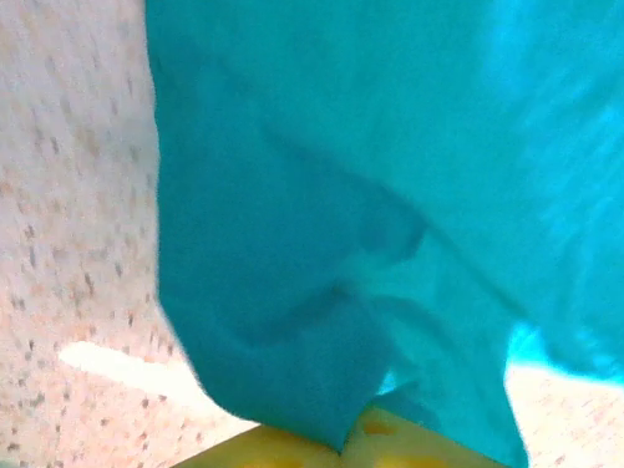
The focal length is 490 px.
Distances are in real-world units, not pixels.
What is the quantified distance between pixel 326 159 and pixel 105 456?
0.128 meters

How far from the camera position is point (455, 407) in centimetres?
20.2

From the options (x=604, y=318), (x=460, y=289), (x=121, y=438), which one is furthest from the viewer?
(x=604, y=318)

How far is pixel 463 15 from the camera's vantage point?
18.2cm

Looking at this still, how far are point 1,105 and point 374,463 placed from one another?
0.460ft

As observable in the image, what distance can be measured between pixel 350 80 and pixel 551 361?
6.24 inches

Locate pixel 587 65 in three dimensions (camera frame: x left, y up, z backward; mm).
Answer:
(-117, 72, -202)

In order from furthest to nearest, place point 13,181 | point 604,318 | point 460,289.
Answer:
1. point 604,318
2. point 460,289
3. point 13,181

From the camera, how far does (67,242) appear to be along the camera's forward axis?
15.2 centimetres

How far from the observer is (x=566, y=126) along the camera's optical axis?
204 millimetres

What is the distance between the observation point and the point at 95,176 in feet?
0.497

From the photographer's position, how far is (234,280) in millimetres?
162

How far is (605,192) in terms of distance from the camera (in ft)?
0.709

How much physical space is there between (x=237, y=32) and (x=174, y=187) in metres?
0.053

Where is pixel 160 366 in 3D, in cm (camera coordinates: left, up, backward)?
(5.2, -4.5, -16.6)

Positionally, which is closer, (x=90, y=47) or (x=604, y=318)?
(x=90, y=47)

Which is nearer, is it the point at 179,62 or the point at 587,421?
the point at 179,62

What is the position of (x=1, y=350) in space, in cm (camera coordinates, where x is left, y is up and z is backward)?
(9.5, -3.6, -15.1)

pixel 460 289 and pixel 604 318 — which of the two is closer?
pixel 460 289

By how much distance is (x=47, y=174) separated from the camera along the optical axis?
5.81 inches

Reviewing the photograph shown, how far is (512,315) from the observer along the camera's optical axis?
208 millimetres

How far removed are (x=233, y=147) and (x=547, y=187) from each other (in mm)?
136

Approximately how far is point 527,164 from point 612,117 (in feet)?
0.162
